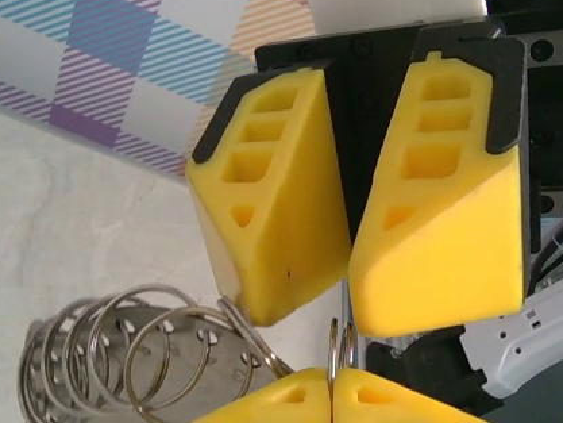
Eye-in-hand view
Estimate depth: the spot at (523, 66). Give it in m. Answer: About 0.104 m.
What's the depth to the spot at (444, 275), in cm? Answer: Its depth is about 8.7 cm.
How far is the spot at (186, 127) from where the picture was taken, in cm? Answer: 71.4 cm or so.
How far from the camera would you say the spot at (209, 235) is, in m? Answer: I'd say 0.106 m.
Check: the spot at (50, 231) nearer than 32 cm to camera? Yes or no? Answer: no
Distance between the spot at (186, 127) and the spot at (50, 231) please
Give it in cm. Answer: About 23.2 cm, straight-line.
